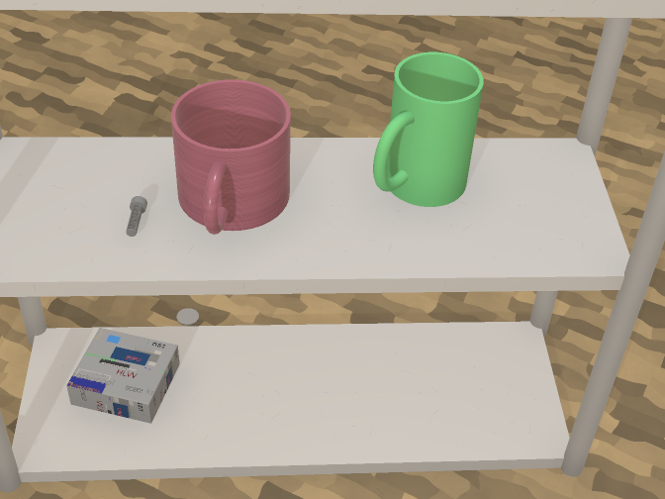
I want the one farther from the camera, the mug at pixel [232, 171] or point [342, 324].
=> point [342, 324]
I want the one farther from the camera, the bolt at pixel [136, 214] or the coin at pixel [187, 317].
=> coin
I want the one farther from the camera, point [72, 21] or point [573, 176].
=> point [72, 21]
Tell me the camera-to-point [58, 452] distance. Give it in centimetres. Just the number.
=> 92.3
